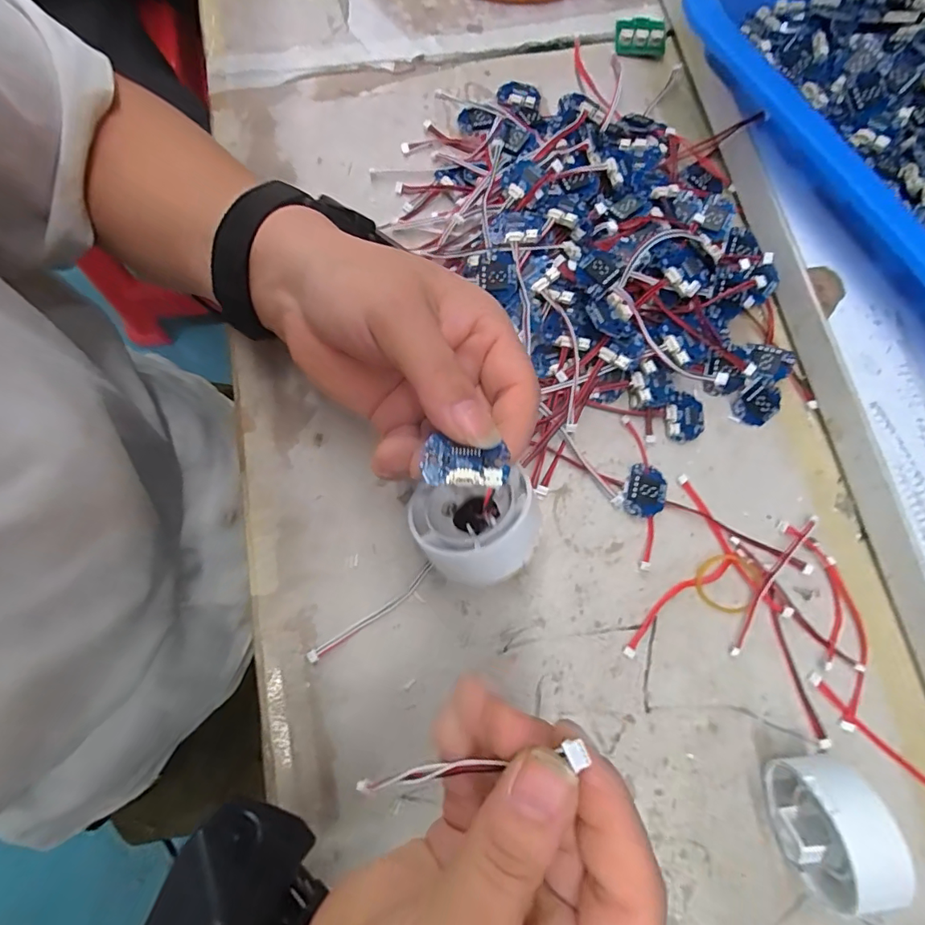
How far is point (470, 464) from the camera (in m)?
0.159
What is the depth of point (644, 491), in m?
0.264
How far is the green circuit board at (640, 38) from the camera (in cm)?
34.1
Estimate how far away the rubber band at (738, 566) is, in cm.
25.8
